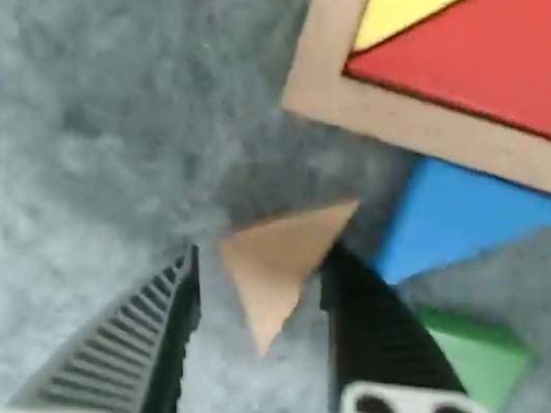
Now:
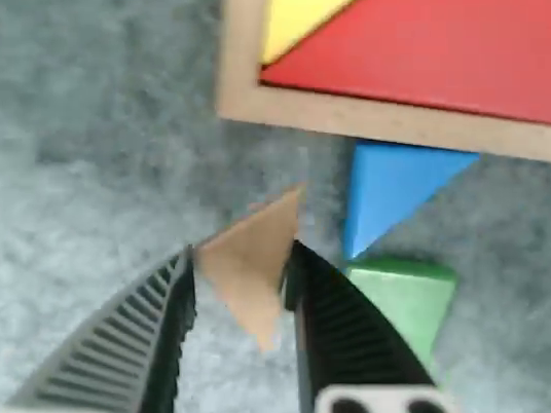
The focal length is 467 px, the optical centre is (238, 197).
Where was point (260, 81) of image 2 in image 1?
[343, 70]
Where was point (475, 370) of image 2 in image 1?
out of view
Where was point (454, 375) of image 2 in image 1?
out of view
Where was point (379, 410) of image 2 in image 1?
on the gripper
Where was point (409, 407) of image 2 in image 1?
on the gripper
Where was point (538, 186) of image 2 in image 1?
out of view
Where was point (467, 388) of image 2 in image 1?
out of view
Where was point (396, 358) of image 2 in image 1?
on the gripper
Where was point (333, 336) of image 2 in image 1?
on the gripper
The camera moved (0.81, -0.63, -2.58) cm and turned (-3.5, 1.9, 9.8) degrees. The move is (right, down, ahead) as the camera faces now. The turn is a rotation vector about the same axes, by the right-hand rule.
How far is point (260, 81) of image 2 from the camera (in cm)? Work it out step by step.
Same point in image 1: (343, 70)
Lens distortion: small
With the camera's turn undone = (343, 70) rotated by (3.5, -1.9, -9.8) degrees = (303, 25)
Parallax in y = 25 − 81 = -56 px
Pixels from centre = 25 − 197 = -172 px
Depth = (focal length × move down − pixels from centre × move ahead) ÷ parallax = (467 × (-0.63) − (-172) × (-2.58)) ÷ (-56) = (-294.21 − 443.76) ÷ (-56) = -737.97 ÷ (-56) = 13.2 cm
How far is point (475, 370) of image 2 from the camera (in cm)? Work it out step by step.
Same point in image 1: out of view, so can't triangulate
Estimated depth ≈ 18.6 cm
